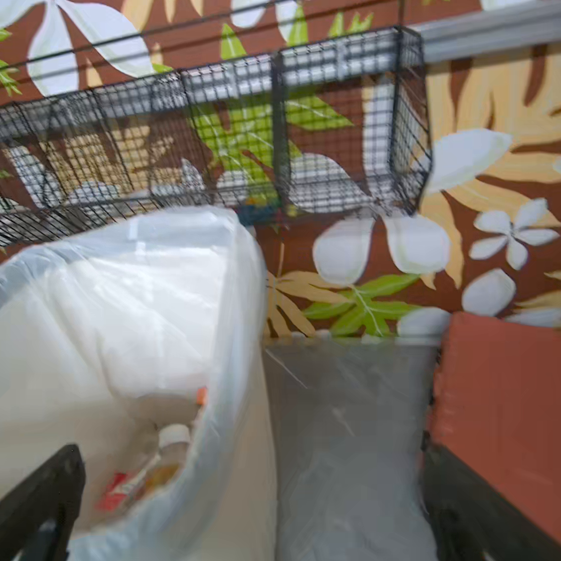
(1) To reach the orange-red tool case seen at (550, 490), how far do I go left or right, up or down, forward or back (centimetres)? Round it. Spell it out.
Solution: Right twenty-seven centimetres, then down twenty-one centimetres, then forward thirteen centimetres
